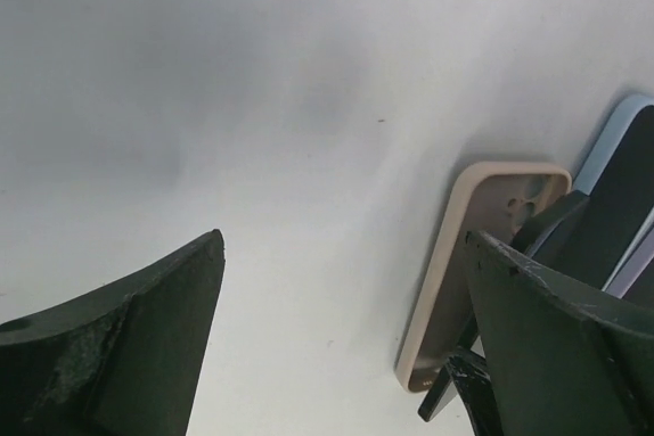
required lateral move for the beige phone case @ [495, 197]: Right.
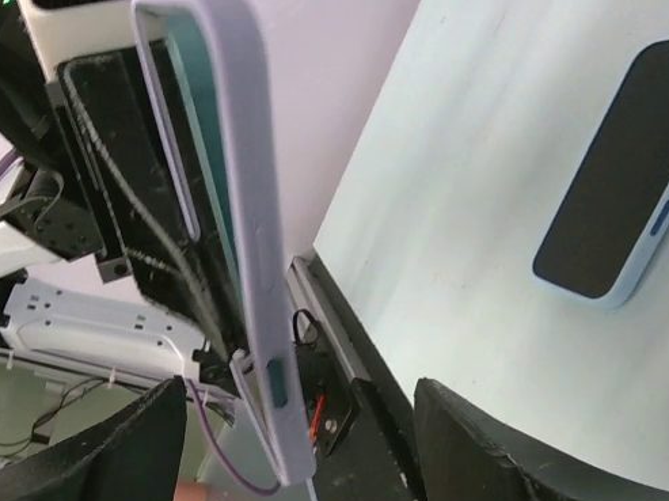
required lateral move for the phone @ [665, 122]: Right.
